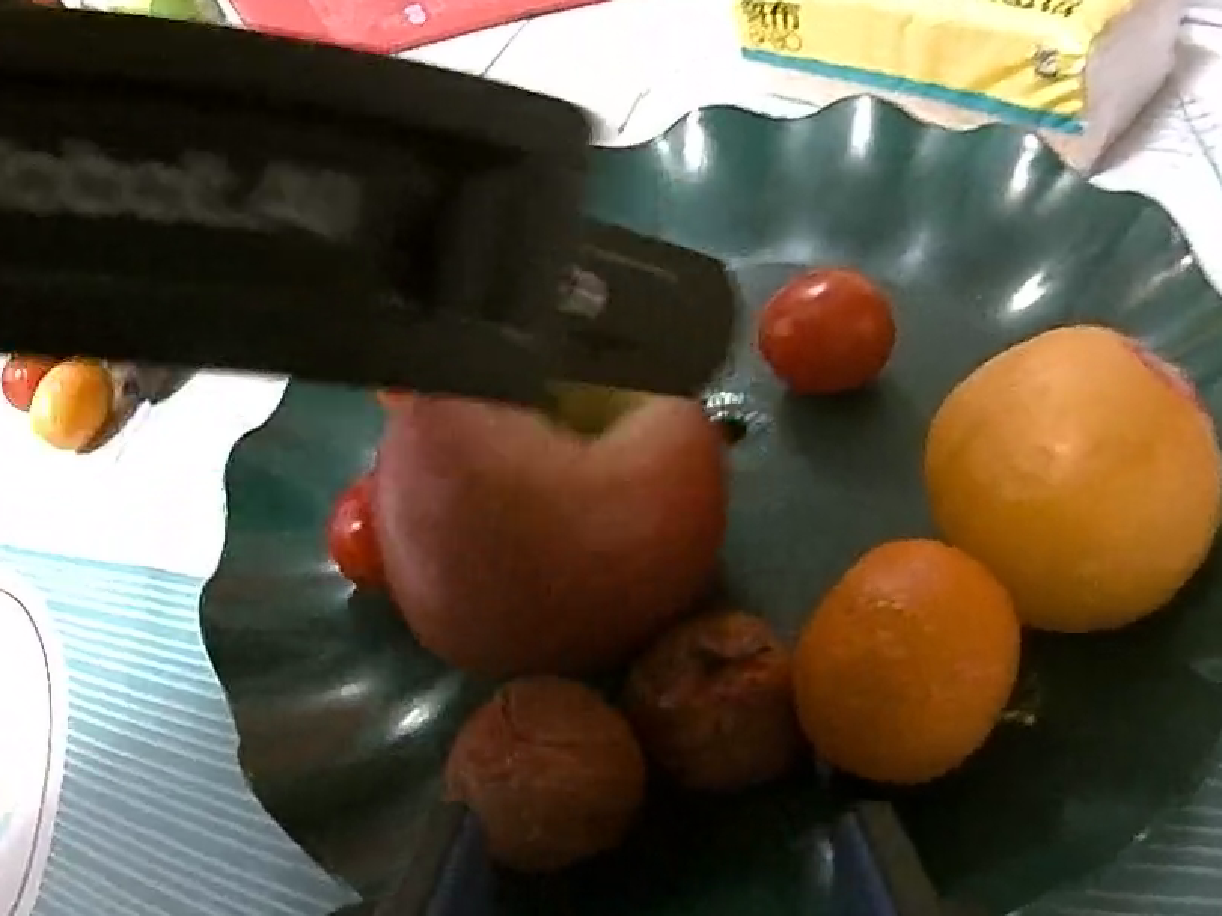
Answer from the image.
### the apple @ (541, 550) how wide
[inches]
1.6 in

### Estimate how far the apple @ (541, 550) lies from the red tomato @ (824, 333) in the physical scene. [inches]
3.3 in

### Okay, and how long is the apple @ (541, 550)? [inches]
2.3 in

